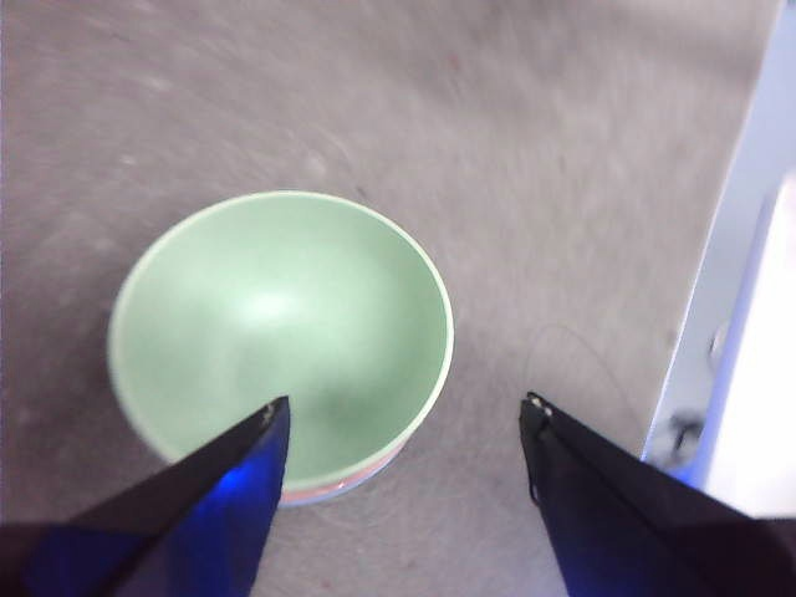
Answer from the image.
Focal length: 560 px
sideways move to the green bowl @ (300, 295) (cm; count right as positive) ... -6.6
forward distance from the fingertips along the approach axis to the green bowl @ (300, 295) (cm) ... 21.1
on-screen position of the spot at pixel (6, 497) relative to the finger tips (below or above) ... below
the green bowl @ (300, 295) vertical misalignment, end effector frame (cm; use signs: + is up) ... -4.8
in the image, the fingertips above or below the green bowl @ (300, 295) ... below
